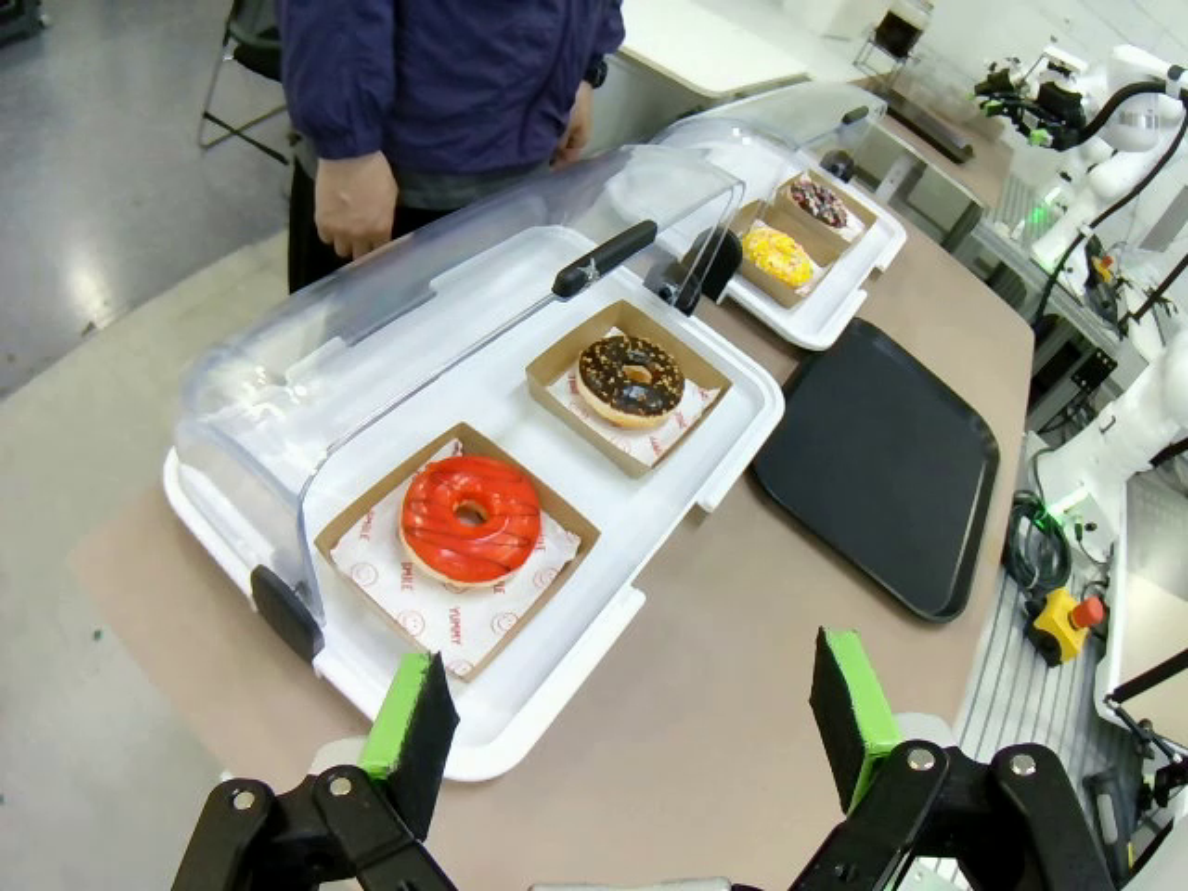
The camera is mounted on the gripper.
For my lab report, what is the width of the red donut at pixel (472, 509), in cm? A rough figure will do. Don't use digits.
Nine centimetres.

Please estimate how far the red donut at pixel (472, 509) lies from the white display tray at pixel (513, 700). (Unit: cm) A rough figure will do. Don't use digits.
Thirteen centimetres.

Estimate the camera's range to the red donut at pixel (472, 509). (Unit: cm) A rough figure will do. Don't use digits.
Forty-four centimetres.

